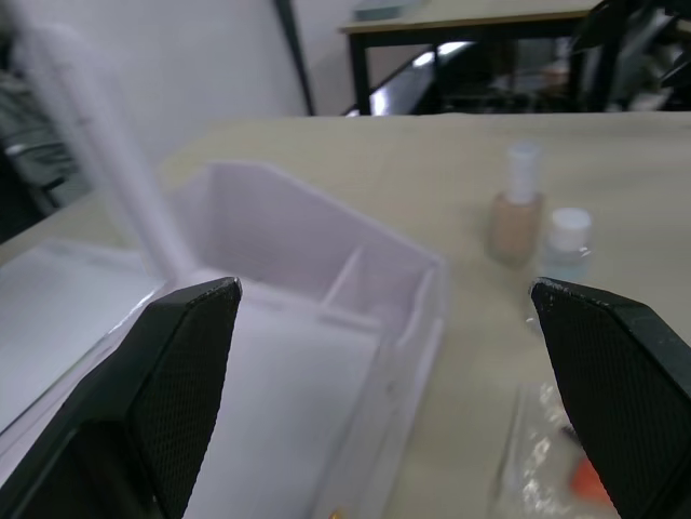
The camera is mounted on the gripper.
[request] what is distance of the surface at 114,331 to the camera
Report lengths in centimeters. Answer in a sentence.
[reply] In this image, the depth of the surface at 114,331 is roughly 21.6 cm.
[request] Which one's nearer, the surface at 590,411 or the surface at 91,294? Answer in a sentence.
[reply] In the depth comparison of the surface at 590,411 and the surface at 91,294, the closer one is the surface at 590,411.
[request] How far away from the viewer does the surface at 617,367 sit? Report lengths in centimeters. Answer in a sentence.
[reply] The surface at 617,367 has a depth from the camera of 7.0 cm.
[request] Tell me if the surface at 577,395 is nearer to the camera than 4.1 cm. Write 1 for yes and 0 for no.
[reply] 0
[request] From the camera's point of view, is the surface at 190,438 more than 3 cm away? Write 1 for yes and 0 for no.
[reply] 1
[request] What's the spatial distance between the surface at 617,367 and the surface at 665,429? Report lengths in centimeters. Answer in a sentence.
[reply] The segment joining the surface at 617,367 and the surface at 665,429 has a length of 1.2 cm.
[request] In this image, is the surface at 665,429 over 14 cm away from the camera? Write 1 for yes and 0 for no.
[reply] 0
